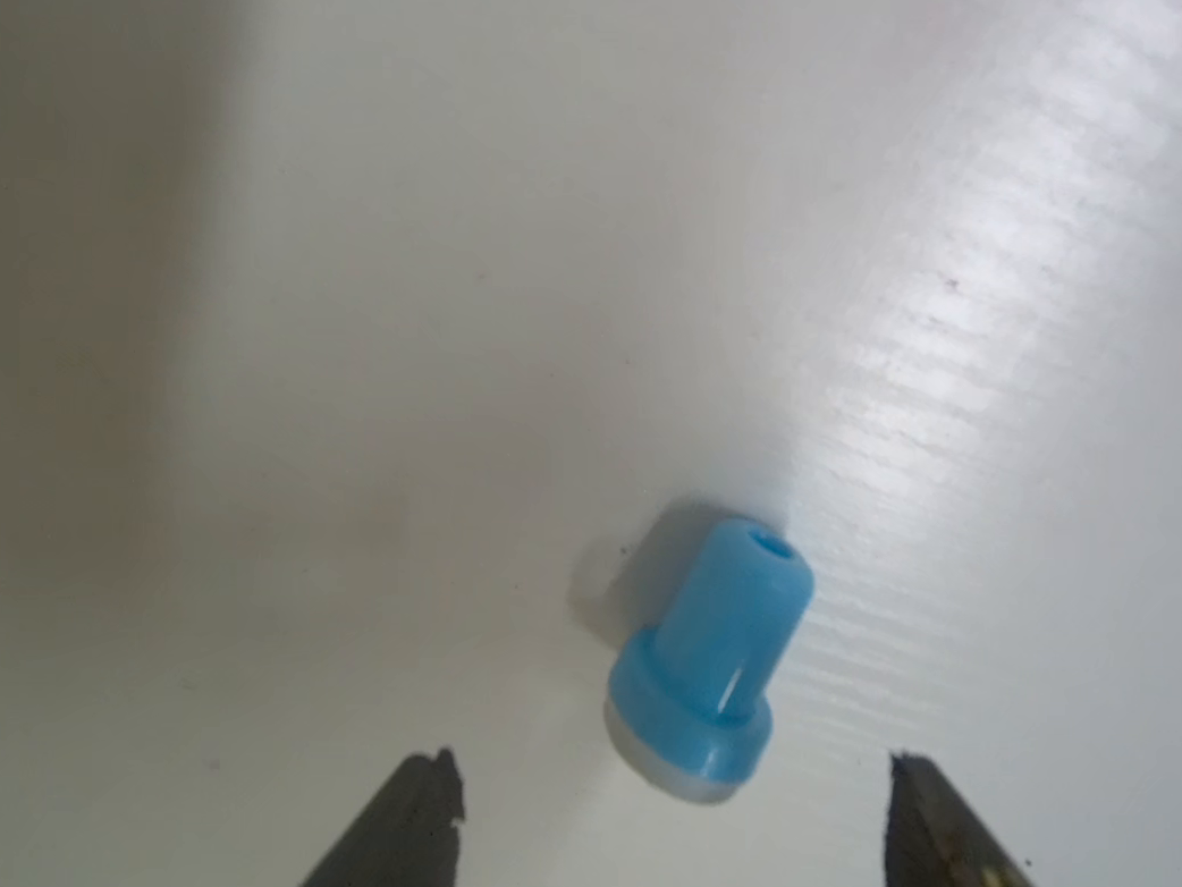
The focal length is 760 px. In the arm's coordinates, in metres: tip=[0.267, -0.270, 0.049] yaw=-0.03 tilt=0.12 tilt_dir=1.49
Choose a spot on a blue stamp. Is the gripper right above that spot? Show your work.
Blue stamp: at (708, 641)
Spot straight below the gripper: (668, 698)
Error right in the image ~ 0.006 m
Error up in the image ~ 0.007 m
Image right, in the arm's axes = (cos(yaw), sin(yaw)) = (cos(-0.03), sin(-0.03)) = (1.000, -0.030)
Image up, in the arm's axes = (-sin(yaw), cos(yaw)) = (0.030, 1.000)
Move = error right * image right + error up * image up = 0.006 * (1.000, -0.030) + 0.007 * (0.030, 1.000) = (0.006, 0.007) m
Target = tip + move = (0.267, -0.270) + (0.006, 0.007) = (0.273, -0.263) m
Length of the move = sqrt(0.006**2 + 0.007**2) = 0.009 m
Lined up (within 0.02 m)? 0.009 < 0.02, so yes
